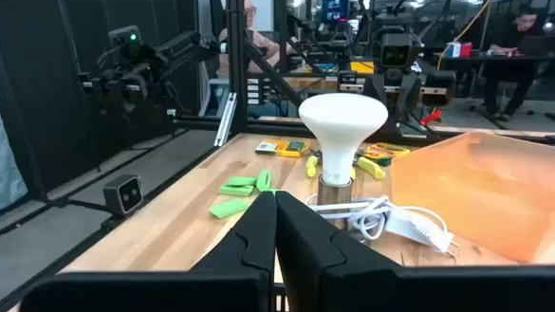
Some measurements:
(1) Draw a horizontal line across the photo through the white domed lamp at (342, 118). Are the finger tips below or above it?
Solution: below
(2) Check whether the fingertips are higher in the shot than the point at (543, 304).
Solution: yes
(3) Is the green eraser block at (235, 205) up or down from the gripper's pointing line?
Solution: down
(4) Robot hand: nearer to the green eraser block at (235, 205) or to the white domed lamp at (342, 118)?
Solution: the white domed lamp
